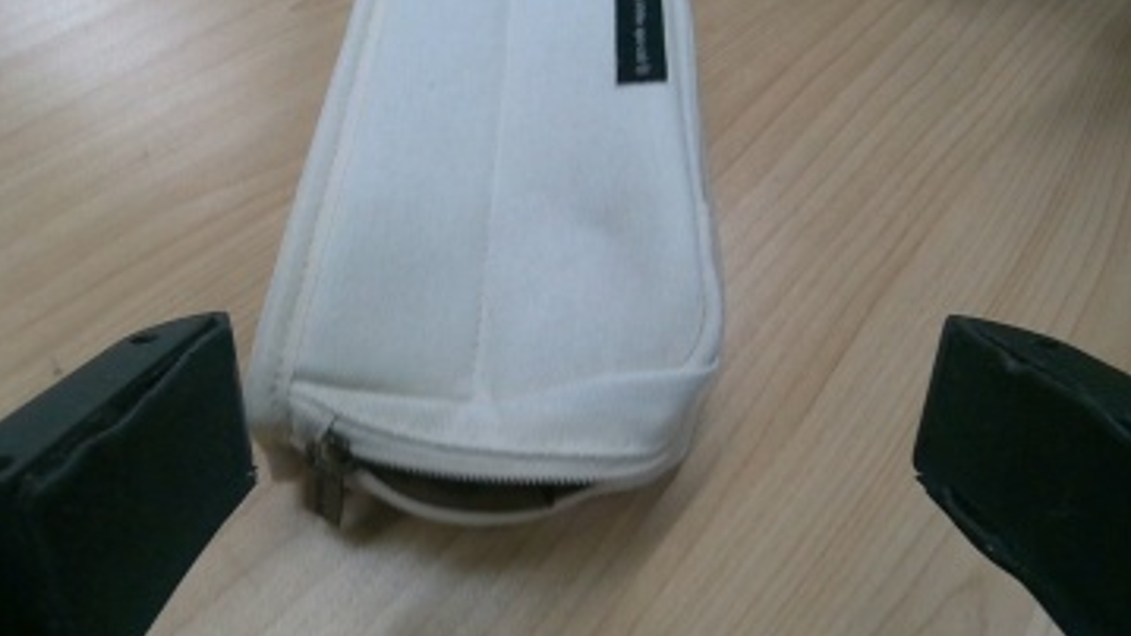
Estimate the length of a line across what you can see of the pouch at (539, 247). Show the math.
True size ≈ 11.7 cm
Opposite edges: (281, 247), (713, 247)
Apparent size = 713 - 281 = 432 px
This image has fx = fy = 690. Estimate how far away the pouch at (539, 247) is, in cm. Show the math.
Depth = focal length × true size / apparent size = 690 × 11.7 / 432 = 18.7 cm
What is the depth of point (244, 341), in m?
0.186
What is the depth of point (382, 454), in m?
0.154
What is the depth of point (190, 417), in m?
0.078
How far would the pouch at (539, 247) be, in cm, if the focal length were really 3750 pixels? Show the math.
Depth = focal length × true size / apparent size = 3750 × 11.7 / 432 = 101.6 cm
